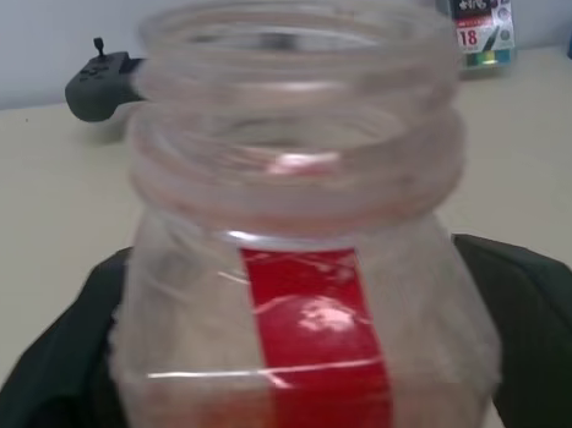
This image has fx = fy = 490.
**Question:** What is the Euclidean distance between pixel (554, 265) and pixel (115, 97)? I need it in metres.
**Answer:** 0.358 m

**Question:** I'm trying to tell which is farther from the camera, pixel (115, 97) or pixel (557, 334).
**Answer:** pixel (115, 97)

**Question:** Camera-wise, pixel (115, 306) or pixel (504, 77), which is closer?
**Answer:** pixel (115, 306)

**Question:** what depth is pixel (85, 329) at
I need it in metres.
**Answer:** 0.067 m

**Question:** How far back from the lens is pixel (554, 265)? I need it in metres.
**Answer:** 0.075 m

